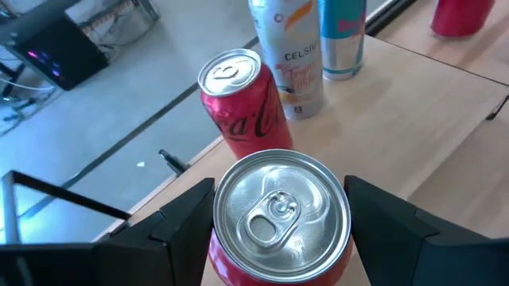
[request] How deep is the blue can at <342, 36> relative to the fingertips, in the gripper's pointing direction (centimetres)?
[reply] 21 centimetres
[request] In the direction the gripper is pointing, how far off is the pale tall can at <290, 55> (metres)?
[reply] 0.15 metres
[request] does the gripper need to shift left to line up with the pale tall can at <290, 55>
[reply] No
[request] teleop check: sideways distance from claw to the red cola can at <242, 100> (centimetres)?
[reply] 2 centimetres to the left
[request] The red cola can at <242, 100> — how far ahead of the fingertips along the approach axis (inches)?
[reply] 4 inches
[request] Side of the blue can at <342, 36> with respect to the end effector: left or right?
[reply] Right
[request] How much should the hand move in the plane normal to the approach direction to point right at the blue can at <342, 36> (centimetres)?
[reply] 8 centimetres to the right, 7 centimetres up
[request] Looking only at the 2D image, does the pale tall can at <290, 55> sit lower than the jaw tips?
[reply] No
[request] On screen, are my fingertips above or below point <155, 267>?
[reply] Above
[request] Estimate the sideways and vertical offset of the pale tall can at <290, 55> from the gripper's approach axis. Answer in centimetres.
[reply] 2 centimetres to the right, 5 centimetres up
